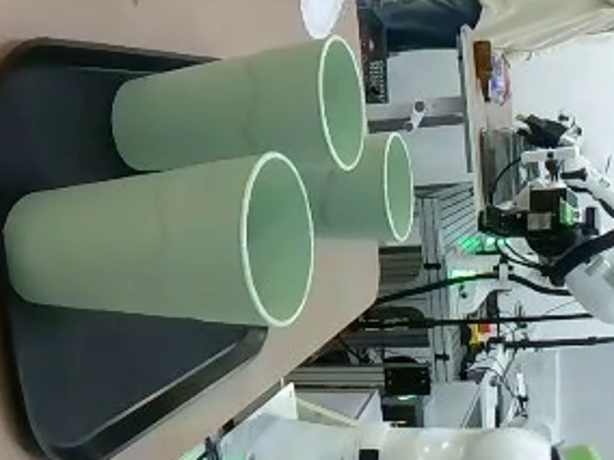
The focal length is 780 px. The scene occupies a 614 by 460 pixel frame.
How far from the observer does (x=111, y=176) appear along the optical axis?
1.746ft

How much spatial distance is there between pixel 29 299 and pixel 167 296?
0.10 m

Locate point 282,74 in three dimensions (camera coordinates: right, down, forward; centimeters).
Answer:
(-1.6, -9.7, 48.1)

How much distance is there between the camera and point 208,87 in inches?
19.64

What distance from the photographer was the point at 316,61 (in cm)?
47.4

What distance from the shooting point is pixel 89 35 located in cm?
51.4

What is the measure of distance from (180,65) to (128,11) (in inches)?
2.55

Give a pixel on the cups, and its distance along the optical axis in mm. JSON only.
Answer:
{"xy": [206, 238], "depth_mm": 357}

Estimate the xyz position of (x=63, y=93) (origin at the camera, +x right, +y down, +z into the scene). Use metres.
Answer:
(-0.155, -0.085, 0.478)

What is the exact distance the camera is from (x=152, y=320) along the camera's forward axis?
0.59 meters

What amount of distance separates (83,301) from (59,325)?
84mm

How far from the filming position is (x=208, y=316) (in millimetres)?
383

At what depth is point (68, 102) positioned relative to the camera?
48.4 cm

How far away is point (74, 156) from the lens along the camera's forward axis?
1.608 feet

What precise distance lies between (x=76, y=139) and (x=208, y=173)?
161mm
